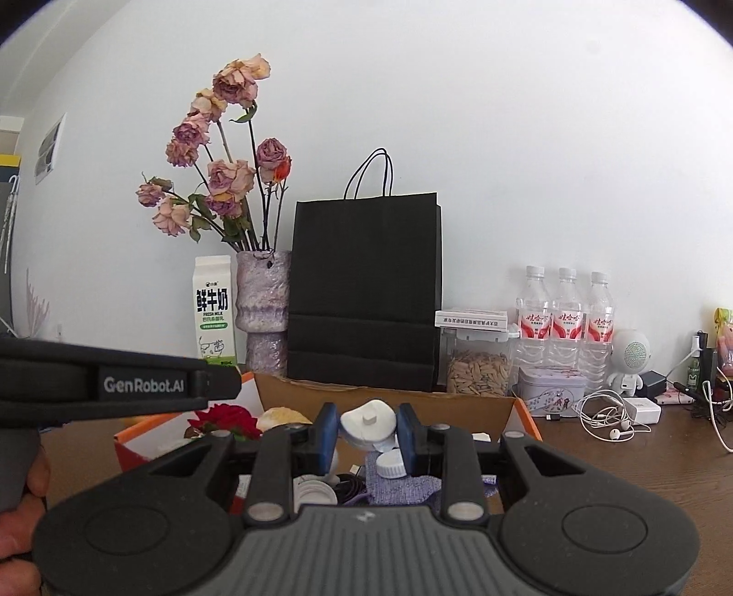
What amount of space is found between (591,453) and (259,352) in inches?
22.39

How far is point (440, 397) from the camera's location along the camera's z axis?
36.3 centimetres

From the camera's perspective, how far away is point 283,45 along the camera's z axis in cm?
61.8

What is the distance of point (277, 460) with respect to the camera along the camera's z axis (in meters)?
0.076

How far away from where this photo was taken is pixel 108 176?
857 millimetres

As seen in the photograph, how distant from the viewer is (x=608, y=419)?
40.8cm

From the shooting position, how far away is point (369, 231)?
528 millimetres

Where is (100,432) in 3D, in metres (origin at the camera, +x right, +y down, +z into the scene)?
(-0.362, 0.137, 0.342)

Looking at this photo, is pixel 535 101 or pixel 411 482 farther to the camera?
pixel 535 101

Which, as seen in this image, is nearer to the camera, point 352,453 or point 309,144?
point 352,453

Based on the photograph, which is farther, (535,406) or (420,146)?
(420,146)

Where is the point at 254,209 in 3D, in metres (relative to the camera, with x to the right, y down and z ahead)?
(-0.227, -0.245, 0.628)

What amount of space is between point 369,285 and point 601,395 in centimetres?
41.3

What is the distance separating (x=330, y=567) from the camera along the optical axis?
4.2cm

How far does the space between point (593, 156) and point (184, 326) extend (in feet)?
3.343

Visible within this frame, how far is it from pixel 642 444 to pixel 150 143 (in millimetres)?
1346

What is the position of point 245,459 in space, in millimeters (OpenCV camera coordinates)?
(-34, 36, 87)

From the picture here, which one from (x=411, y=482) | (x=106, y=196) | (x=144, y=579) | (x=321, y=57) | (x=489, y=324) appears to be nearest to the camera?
(x=144, y=579)

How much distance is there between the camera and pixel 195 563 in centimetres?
3.9

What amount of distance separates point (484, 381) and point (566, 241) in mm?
303

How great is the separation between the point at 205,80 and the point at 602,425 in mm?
1196

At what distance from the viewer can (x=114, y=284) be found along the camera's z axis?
88.8cm

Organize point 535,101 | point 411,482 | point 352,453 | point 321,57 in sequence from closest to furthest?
point 411,482 → point 352,453 → point 535,101 → point 321,57
